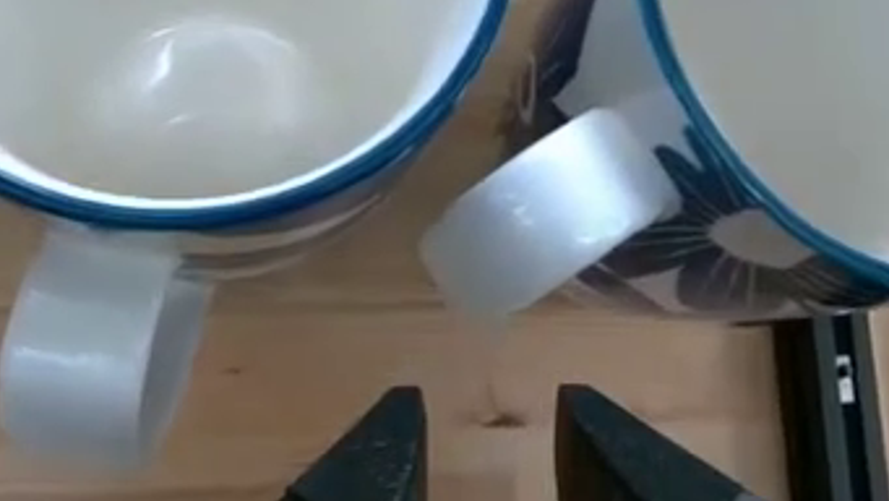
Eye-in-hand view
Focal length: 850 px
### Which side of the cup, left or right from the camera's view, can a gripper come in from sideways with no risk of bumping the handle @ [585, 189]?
Left

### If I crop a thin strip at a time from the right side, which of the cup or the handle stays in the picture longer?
The cup

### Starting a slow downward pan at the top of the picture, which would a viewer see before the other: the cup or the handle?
The cup

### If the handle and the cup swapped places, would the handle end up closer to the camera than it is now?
No

